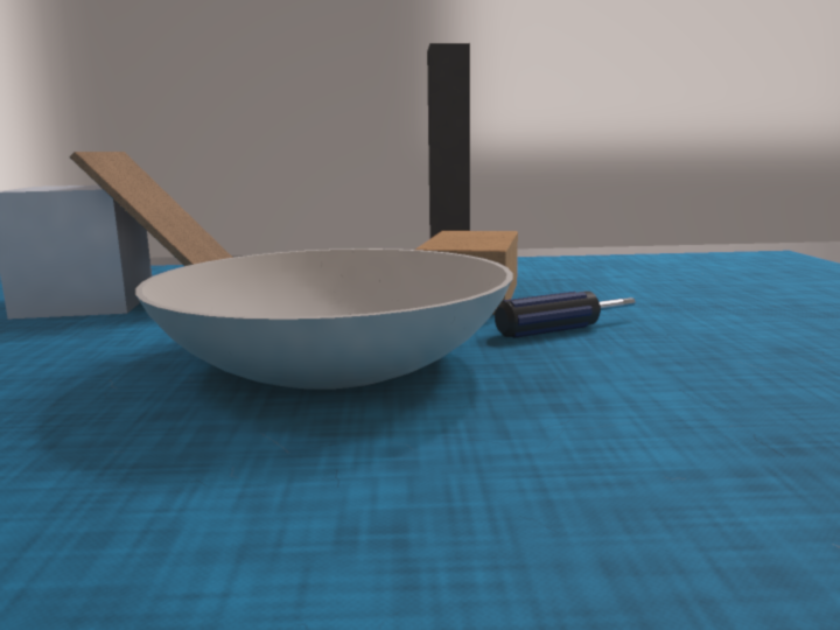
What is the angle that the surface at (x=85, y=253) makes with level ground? 90 degrees
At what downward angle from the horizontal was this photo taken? 14 degrees
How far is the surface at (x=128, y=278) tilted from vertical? 0 degrees
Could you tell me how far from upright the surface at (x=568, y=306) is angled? 38 degrees
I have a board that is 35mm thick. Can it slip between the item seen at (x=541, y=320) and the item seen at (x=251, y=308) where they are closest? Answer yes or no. no
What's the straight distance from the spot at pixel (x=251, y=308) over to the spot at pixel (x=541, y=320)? 173mm
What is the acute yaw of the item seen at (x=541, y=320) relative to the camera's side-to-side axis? 25 degrees
